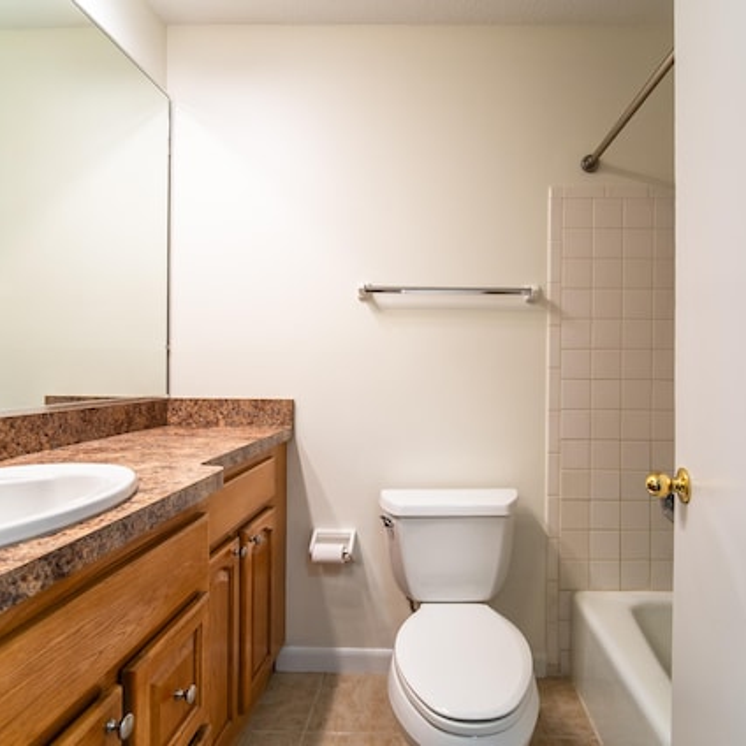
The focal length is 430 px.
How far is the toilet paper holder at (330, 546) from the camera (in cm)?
154.1
